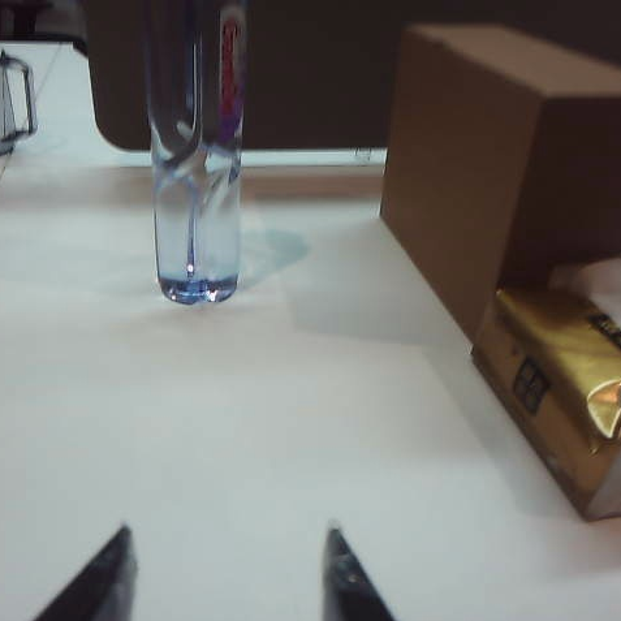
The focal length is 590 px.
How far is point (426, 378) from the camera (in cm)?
39.2
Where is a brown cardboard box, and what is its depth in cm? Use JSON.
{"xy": [529, 143], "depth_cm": 33.9}
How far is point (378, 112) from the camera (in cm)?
69.5
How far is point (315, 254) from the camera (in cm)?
53.3
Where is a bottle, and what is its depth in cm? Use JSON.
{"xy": [195, 38], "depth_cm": 34.7}
